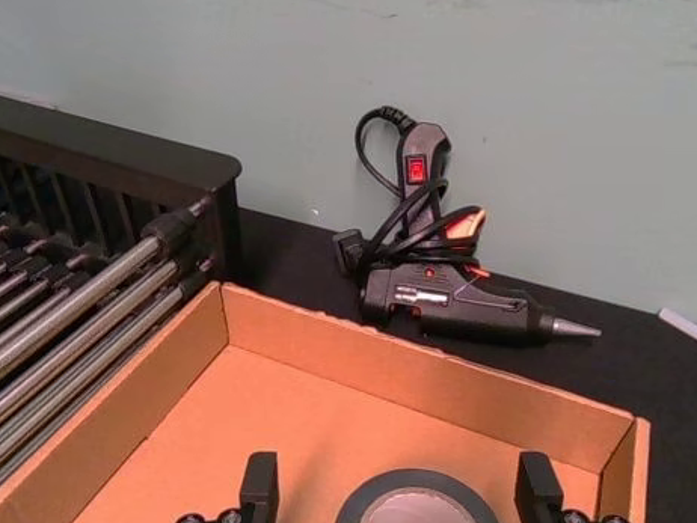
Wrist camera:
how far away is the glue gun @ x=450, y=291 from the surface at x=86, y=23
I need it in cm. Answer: Around 29.3 centimeters.
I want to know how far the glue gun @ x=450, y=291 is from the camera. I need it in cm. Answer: 30.4 centimeters.
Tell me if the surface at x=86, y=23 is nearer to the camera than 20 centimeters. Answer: No
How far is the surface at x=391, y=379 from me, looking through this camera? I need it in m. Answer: Close to 0.270 meters.
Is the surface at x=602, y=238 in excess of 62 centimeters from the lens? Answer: No
